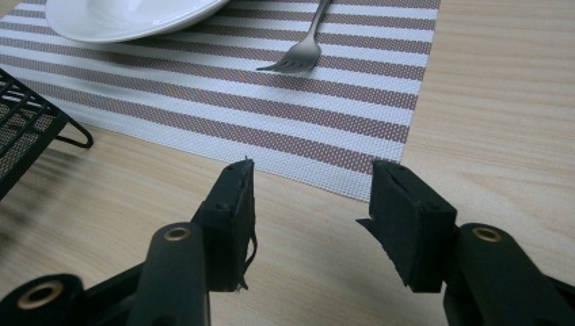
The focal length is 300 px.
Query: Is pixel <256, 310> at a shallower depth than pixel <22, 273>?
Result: Yes.
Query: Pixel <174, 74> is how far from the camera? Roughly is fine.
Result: 22cm.
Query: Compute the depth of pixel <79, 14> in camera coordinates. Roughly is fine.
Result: 24cm.
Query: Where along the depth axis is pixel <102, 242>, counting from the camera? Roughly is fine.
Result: 16cm.
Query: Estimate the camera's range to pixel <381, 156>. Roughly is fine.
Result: 15cm.
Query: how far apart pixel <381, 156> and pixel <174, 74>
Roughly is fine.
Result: 16cm.
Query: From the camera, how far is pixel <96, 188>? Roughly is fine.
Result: 18cm.
